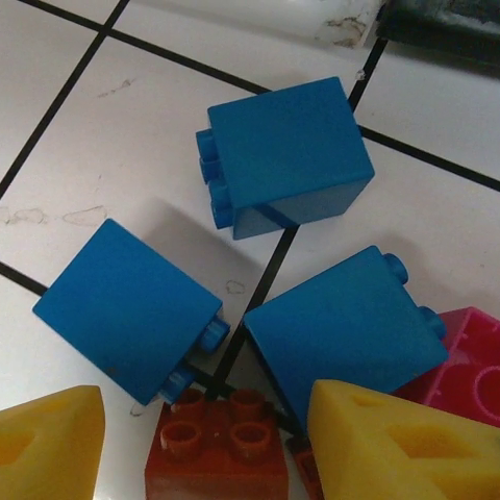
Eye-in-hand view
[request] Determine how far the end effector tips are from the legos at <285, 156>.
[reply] Distance is 6.7 centimetres.
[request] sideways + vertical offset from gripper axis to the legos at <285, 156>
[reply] Shift 2.2 centimetres to the right and 4.7 centimetres up.
